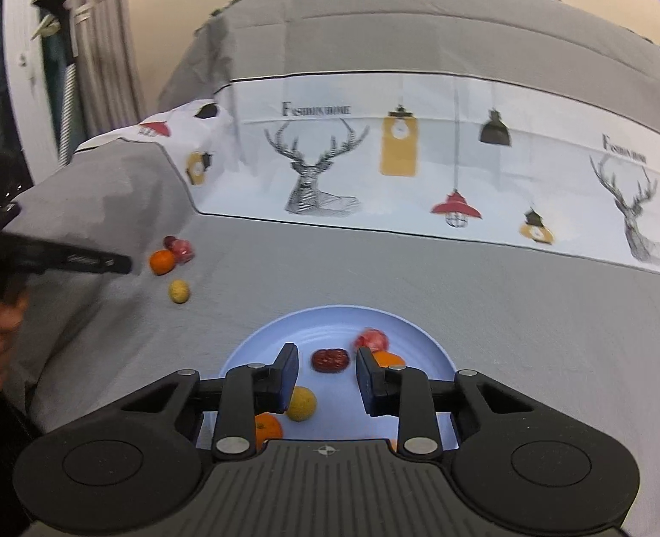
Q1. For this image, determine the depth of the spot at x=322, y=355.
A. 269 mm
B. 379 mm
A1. A. 269 mm

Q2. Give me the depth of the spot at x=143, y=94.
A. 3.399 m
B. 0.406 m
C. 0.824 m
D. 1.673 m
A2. C. 0.824 m

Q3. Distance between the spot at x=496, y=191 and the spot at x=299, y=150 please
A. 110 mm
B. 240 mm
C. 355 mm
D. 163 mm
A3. C. 355 mm

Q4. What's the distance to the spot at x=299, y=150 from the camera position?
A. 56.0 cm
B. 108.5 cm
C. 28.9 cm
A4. A. 56.0 cm

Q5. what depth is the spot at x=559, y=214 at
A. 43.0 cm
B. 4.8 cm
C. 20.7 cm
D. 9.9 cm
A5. A. 43.0 cm

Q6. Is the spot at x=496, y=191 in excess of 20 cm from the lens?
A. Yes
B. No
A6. A. Yes

